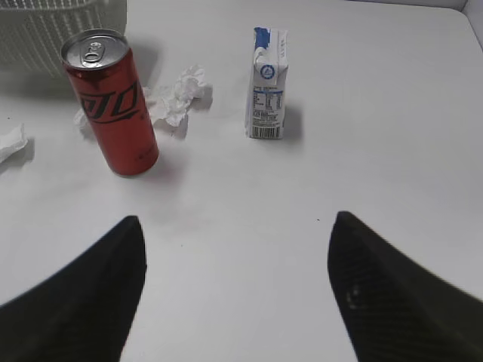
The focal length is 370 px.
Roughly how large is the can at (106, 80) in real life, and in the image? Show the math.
Real size ~ 14.3 cm
Endpoints: (85, 31), (146, 169)
Apparent size = sqrt((146 - 85)**2 + (169 - 31)**2) = 151 px
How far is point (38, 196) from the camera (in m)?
0.374
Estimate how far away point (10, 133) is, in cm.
40.7
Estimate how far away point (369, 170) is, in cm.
40.2
